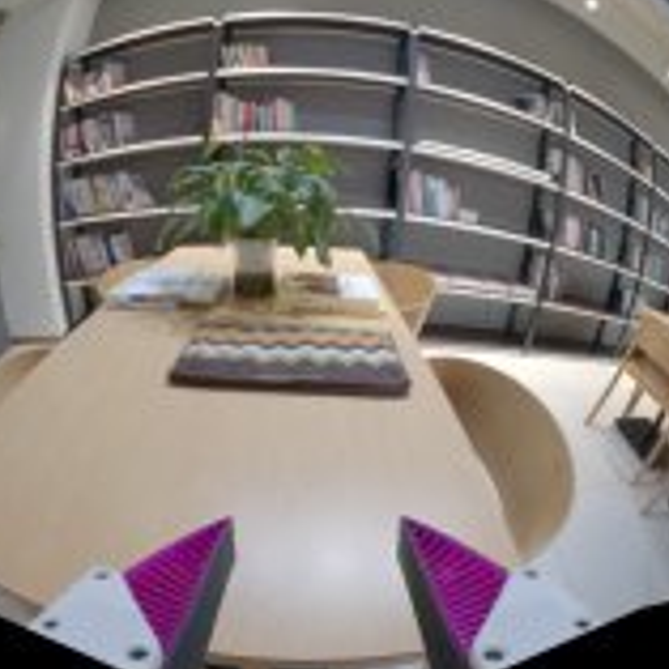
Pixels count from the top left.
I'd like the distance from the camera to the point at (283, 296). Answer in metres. 0.749 metres
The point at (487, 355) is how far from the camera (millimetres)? 2395 millimetres
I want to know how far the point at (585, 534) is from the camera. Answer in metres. 1.063 metres
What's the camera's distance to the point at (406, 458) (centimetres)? 40.7 centimetres
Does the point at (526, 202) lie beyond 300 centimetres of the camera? no
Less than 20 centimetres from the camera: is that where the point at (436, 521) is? no
